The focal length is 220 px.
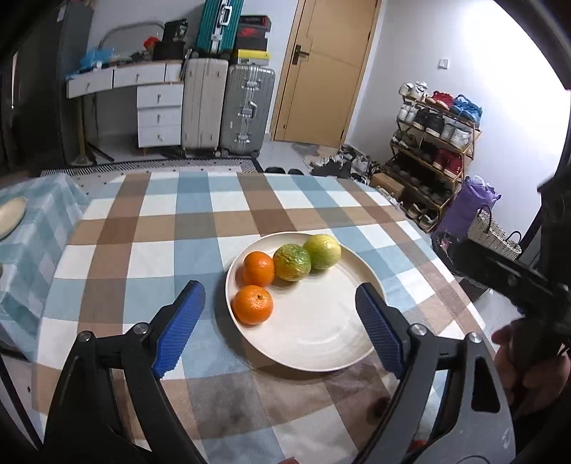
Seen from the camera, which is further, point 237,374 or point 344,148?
point 344,148

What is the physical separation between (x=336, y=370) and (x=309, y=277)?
12.9 centimetres

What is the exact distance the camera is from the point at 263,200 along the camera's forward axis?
421 millimetres

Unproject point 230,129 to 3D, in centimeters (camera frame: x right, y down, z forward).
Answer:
(-36.7, -70.6, 151.1)

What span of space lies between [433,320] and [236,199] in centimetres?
40.6

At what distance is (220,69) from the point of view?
1.197 metres

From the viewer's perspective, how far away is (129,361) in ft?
0.167

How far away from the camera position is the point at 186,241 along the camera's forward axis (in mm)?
298

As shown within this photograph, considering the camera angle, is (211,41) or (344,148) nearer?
(211,41)

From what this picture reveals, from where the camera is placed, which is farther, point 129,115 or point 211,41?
point 129,115

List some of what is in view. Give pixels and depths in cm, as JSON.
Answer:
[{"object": "yellow-green fruit", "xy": [322, 251], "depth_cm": 27.4}, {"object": "drawer desk", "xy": [157, 107], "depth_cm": 121.8}, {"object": "green-orange fruit", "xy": [292, 262], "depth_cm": 24.8}, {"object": "checked tablecloth", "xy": [161, 228], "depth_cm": 30.5}, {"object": "cream plate", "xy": [314, 332], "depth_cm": 22.4}, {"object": "shoe rack", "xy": [435, 143], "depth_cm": 129.2}]

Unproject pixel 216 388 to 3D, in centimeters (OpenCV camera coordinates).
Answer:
(-6.0, 15.5, 15.6)

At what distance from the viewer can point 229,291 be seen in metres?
0.223

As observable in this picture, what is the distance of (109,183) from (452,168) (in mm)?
1742

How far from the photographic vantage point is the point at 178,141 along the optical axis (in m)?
1.455

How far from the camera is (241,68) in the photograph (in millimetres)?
1240

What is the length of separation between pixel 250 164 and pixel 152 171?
73.3cm

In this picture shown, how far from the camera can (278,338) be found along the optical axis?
21.0cm
